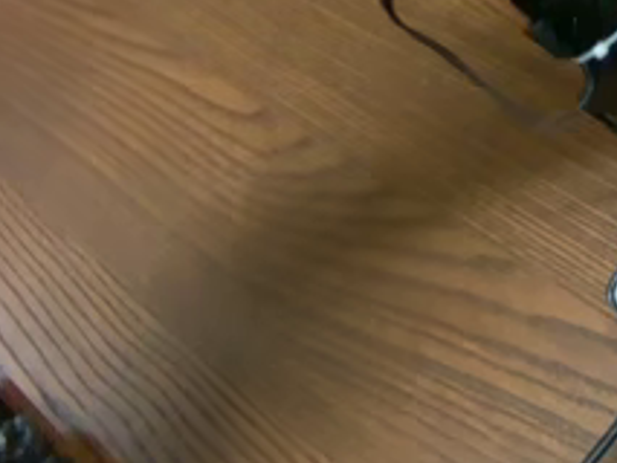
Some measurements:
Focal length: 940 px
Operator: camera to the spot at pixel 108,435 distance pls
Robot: approximately 51.1 centimetres
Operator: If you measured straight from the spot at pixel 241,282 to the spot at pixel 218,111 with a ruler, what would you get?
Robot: approximately 10.6 centimetres
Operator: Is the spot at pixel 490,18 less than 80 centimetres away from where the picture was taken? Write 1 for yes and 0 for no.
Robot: 1
